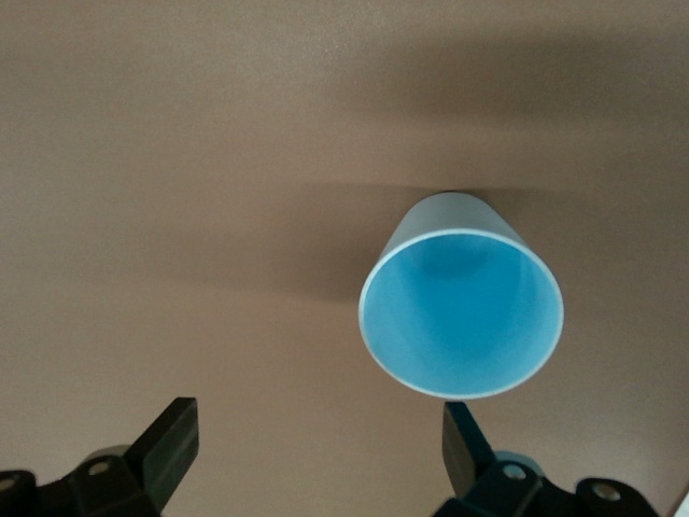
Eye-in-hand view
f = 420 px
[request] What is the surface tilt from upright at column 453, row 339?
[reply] 9°
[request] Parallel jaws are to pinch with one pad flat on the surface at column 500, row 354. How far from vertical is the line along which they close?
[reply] 83°
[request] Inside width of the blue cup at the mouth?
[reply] 73 millimetres
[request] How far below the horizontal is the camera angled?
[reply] 63°
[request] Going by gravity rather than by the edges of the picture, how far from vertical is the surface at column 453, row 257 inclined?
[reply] 88°
